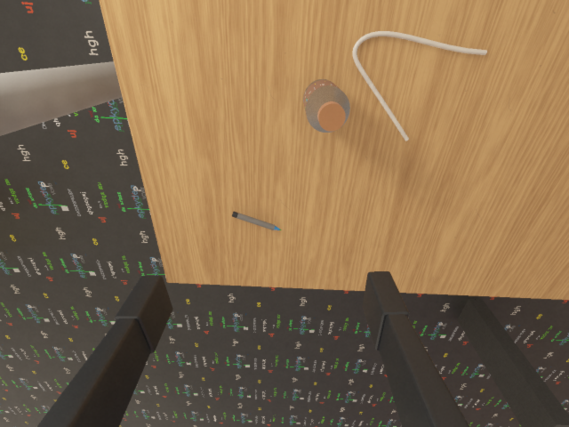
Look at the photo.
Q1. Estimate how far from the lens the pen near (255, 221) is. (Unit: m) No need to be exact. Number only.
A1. 0.52

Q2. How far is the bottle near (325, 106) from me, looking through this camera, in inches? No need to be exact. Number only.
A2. 12

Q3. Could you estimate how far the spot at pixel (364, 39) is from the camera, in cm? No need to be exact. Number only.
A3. 38

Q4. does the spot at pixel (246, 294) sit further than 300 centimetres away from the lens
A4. No

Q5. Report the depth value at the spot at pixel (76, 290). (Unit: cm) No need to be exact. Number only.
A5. 150

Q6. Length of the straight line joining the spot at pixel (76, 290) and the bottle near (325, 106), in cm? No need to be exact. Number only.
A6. 174

